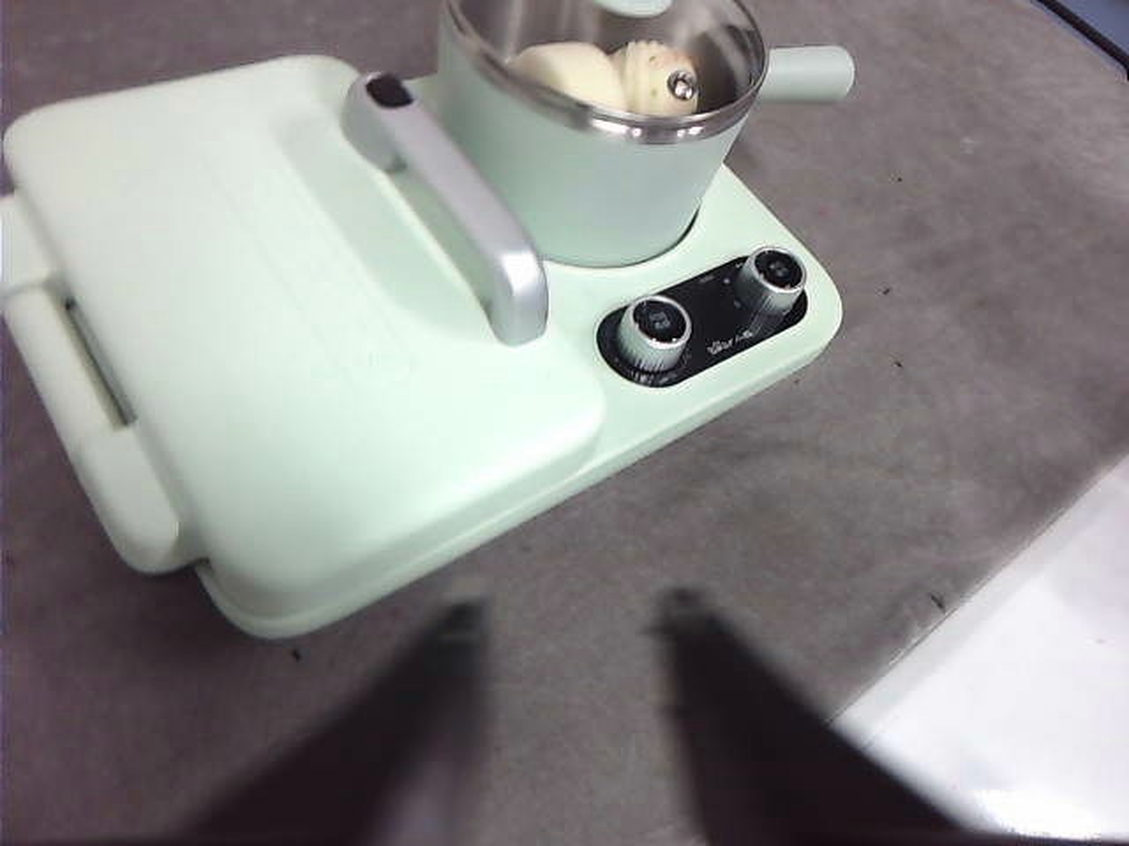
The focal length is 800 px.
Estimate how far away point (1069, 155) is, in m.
0.689
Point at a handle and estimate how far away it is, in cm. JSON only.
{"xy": [385, 124], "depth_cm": 33.5}
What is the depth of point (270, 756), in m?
0.314
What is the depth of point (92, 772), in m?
0.298
